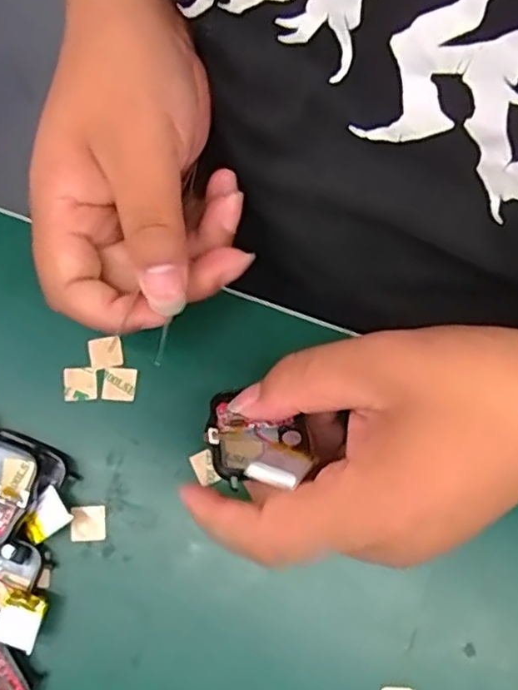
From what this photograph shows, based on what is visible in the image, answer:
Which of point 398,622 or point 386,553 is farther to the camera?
point 398,622

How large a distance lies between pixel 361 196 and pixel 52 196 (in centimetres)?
12.6

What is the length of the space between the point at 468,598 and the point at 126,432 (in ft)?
0.567

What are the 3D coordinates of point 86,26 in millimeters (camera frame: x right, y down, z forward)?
(-70, -128, 263)

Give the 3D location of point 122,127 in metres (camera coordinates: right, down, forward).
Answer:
(-0.052, -0.082, 0.246)

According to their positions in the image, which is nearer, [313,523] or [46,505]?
[313,523]

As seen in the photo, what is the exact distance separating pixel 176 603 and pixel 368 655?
0.088 meters

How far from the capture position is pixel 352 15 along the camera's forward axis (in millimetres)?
230

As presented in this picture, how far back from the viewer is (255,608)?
28.9 cm

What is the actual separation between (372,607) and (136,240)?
7.55 inches

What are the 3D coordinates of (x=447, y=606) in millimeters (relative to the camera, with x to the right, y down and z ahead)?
(84, 118, 293)

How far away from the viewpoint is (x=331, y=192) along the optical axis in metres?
0.282

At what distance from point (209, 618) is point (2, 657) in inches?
3.51

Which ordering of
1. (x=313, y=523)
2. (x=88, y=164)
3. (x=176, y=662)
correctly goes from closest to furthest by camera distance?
(x=313, y=523) < (x=88, y=164) < (x=176, y=662)

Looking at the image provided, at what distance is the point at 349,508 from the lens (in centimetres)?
20.8

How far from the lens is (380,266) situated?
1.010ft

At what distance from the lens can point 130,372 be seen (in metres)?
0.307

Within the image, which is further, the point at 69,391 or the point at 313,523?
the point at 69,391

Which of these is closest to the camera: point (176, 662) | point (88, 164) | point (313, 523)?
point (313, 523)

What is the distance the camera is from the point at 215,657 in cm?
28.1

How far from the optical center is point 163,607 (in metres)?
0.284

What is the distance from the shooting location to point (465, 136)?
232mm

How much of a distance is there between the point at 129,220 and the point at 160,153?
1.08 inches
